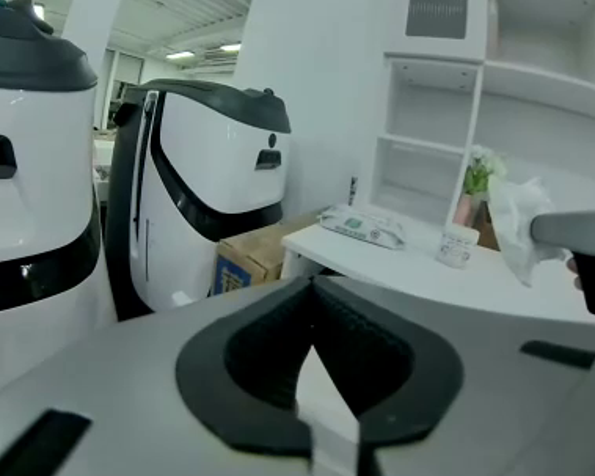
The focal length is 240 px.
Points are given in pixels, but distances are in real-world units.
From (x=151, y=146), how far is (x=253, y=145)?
33.1 cm

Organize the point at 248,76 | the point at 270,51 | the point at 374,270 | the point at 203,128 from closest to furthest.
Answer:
the point at 374,270
the point at 203,128
the point at 270,51
the point at 248,76

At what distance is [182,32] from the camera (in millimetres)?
2839

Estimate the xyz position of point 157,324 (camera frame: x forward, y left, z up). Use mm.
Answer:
(78, 47, -32)

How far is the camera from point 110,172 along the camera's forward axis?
80.3cm

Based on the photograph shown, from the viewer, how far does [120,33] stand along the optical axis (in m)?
2.619

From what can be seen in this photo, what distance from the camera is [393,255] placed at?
18.52 inches

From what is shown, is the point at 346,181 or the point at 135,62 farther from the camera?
the point at 135,62

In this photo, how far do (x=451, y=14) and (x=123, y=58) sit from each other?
5580 millimetres

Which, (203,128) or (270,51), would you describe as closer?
(203,128)

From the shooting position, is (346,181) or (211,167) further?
(346,181)

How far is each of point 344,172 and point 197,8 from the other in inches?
133.90

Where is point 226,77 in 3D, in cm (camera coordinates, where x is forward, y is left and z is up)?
(335.6, 128.0, 267.1)

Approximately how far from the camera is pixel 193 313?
8.7cm

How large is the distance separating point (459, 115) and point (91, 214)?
1.125 m

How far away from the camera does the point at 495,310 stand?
0.318 m

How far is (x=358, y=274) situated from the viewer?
0.392 m

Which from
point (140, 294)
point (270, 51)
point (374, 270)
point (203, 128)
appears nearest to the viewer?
point (374, 270)

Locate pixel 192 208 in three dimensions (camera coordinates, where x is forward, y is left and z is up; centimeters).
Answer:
(67.7, 31.2, 7.8)

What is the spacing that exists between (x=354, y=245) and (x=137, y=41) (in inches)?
212.85

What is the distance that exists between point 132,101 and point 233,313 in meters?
0.946

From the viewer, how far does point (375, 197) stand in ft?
2.693

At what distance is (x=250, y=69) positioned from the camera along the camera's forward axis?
43.66 inches
